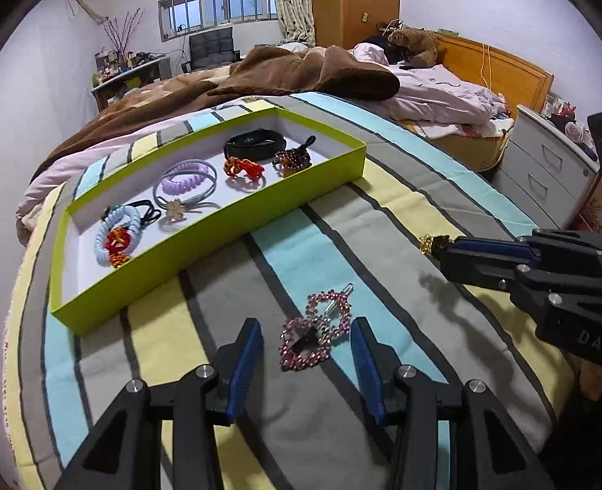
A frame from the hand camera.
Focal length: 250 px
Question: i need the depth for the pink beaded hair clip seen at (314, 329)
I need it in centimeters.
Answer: 12.2 cm

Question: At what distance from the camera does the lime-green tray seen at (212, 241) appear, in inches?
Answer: 6.0 in

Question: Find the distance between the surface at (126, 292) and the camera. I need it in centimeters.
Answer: 12.7 cm

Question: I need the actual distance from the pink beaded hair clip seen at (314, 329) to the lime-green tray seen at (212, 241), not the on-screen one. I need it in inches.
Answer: 3.4 in

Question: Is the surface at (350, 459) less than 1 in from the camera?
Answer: no

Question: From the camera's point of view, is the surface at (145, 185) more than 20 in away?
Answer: no

